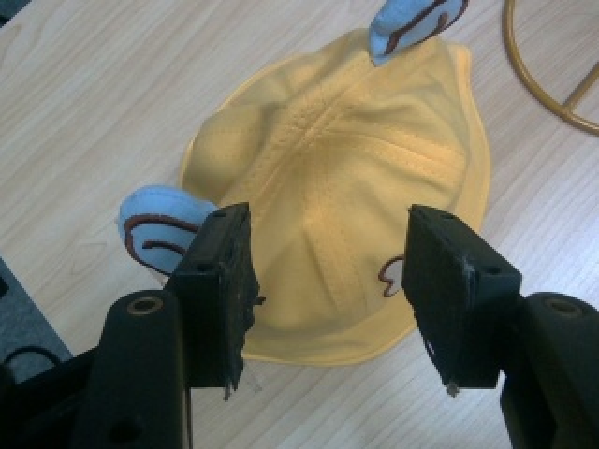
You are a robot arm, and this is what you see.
Q: depth of the point at (231, 159)
[metres] No need to be exact. Just the number.
A: 0.17
Q: Looking at this photo, what's the depth of the hat located at (336, 188)? [metres] No need to be exact. Just the number.
A: 0.16
Q: Guess how far the point at (379, 382) is from the lens. [metres] No need to be exact. Just the number.
A: 0.24
